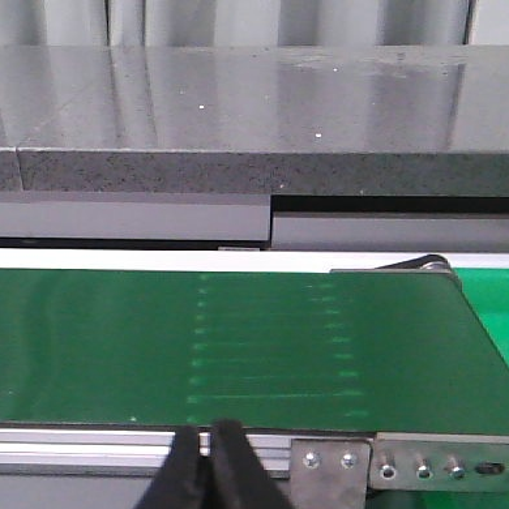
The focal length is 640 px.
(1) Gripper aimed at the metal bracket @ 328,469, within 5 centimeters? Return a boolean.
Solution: false
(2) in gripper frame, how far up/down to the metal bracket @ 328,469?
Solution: 9.5 centimeters down
